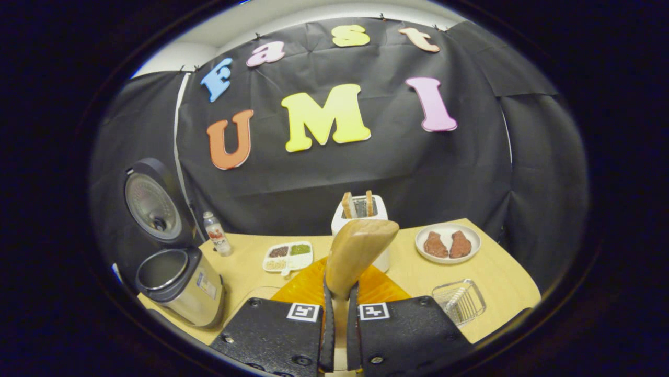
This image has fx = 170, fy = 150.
### Estimate how far the small bottle near (x=216, y=233) lies from the point at (x=390, y=179) in the physical scene. No need to be exact.
70cm

### Estimate how far the wooden spoon near (x=360, y=248) lies from the point at (x=269, y=284) in the physical scene. No need to be exact.
42cm

### Estimate how far the point at (x=267, y=310) lies from the point at (x=460, y=260) in the physical scene. No need to be exact.
46cm

### Estimate how far the point at (x=393, y=96) lies from the point at (x=225, y=133) in the physical scene. No need to be exact.
80cm

### Please report the distance between the lens and the small bottle near (x=216, y=233). No need to be exact.
46cm

### Tell me the distance between the camera and the point at (x=393, y=96). No need to be exact.
57cm

